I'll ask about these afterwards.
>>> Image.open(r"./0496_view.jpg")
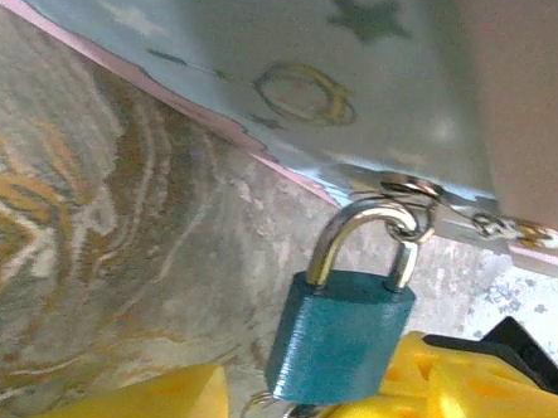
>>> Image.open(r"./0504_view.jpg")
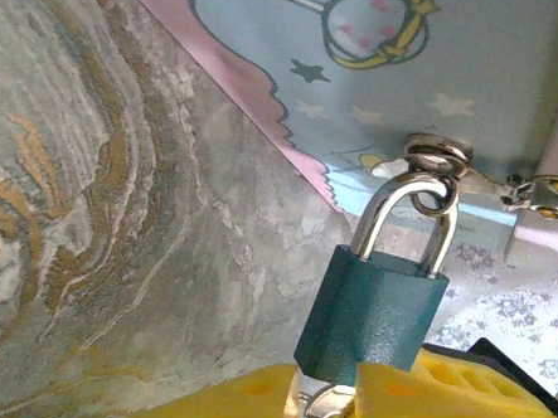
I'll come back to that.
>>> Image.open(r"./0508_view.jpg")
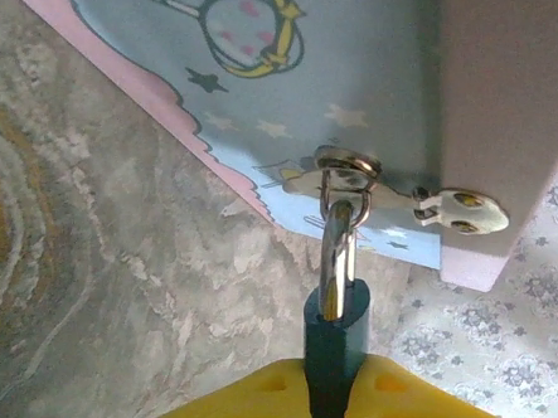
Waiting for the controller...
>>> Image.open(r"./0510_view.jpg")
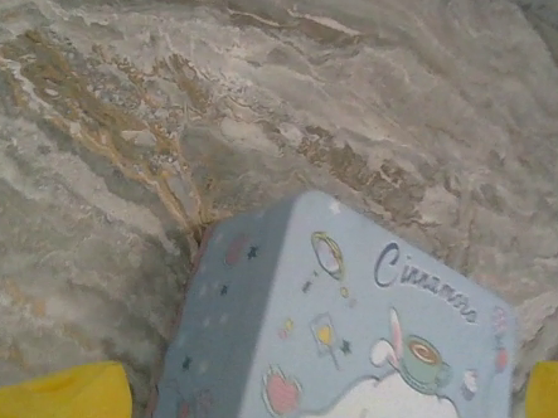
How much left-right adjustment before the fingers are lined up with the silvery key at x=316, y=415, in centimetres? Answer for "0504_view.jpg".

left 0.2 cm

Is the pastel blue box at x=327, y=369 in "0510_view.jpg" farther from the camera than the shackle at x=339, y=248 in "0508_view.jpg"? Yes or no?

yes

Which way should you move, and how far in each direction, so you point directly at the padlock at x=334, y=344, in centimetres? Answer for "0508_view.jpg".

right 0.1 cm, then up 1.7 cm

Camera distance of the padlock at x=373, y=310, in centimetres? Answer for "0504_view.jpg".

about 8.9 cm

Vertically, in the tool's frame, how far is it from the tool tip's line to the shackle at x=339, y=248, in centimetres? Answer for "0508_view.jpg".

up 3.0 cm

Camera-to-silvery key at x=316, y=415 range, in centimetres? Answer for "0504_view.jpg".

about 9.8 cm

